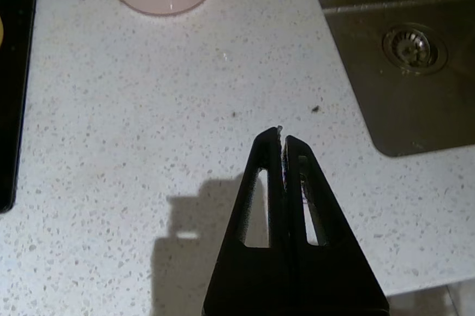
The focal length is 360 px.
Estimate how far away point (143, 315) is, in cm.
24.8
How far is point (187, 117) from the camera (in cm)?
31.8
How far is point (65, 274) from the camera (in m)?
0.259
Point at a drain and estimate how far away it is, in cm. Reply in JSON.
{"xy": [414, 47], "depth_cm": 65.6}
